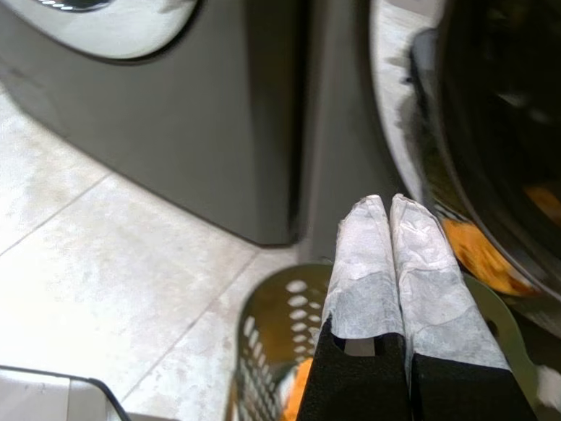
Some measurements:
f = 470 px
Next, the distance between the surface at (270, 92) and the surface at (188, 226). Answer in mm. I get 391 millimetres.
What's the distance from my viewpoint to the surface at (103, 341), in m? It's about 0.748 metres away.
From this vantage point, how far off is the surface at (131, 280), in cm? Roughly 81.0 centimetres from the viewpoint.
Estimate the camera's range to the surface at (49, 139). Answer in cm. About 102.6 centimetres from the camera.
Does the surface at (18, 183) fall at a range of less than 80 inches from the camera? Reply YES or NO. YES
